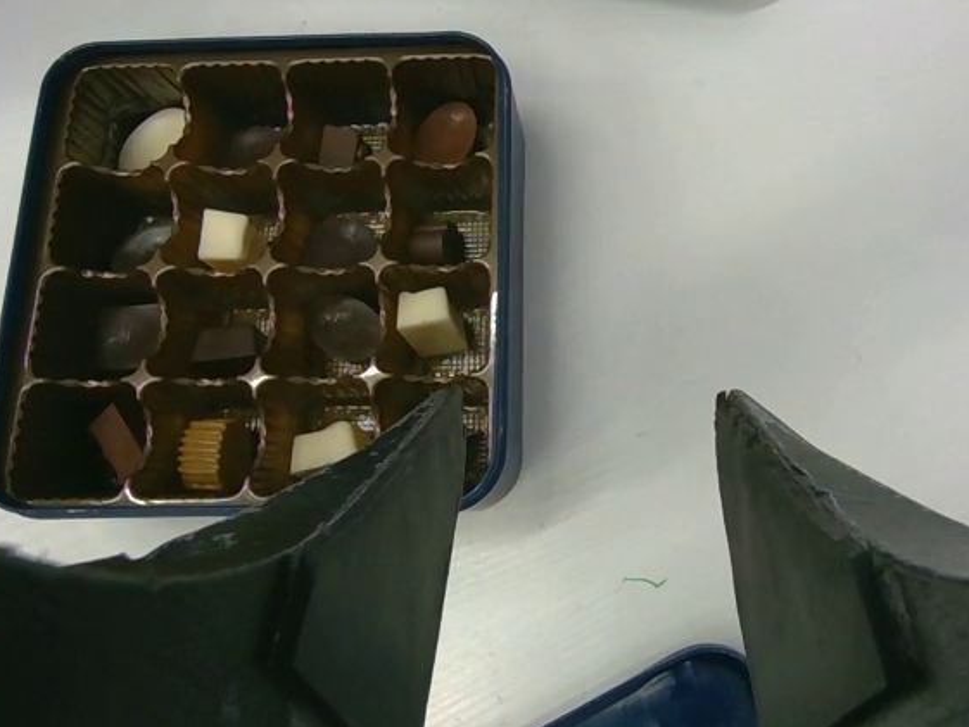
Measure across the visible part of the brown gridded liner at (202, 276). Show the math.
Actual size ≈ 17.1 cm
Endpoints: (38, 276), (496, 276)
Apparent size = 496 - 38 = 458 px
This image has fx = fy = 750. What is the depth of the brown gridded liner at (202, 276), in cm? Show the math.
Distance from the camera = focal length * actual size / apparent size = 750 * 17.1 / 458 = 28.0 cm
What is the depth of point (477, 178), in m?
0.30
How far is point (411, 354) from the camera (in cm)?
29.6
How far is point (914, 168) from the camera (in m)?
0.34
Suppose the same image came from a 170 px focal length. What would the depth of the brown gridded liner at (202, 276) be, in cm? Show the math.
Distance from the camera = focal length * actual size / apparent size = 170 * 17.1 / 458 = 6.3 cm
